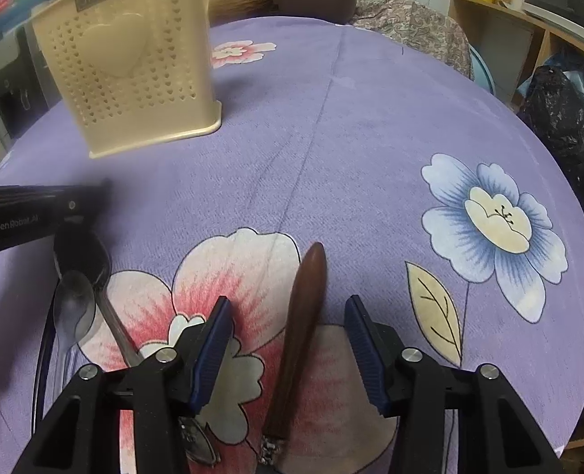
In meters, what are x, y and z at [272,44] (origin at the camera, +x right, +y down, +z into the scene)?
(-0.031, -0.320, 0.379)

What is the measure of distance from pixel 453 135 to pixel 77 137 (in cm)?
40.1

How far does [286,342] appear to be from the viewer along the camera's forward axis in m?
0.117

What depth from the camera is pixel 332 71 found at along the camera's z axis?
0.298 metres

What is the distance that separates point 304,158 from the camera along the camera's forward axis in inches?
7.56

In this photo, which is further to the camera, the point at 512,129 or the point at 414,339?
the point at 512,129

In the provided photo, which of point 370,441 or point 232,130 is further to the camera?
point 232,130

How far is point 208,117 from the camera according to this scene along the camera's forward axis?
0.680 ft

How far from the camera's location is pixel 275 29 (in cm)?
42.9

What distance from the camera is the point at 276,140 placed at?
20.6 centimetres

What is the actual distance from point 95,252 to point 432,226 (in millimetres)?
208

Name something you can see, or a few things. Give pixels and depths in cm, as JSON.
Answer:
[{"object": "holder", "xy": [126, 73], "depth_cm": 15.1}, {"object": "wooden handle", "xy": [301, 329], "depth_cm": 11.9}]

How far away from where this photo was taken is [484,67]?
25.90 inches

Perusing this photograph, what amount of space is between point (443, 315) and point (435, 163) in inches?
4.95

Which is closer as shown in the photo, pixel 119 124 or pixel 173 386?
pixel 173 386

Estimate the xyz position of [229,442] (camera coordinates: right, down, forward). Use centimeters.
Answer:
(-2.5, 8.6, 9.0)

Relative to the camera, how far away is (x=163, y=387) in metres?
0.061

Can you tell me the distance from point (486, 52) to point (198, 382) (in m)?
1.412
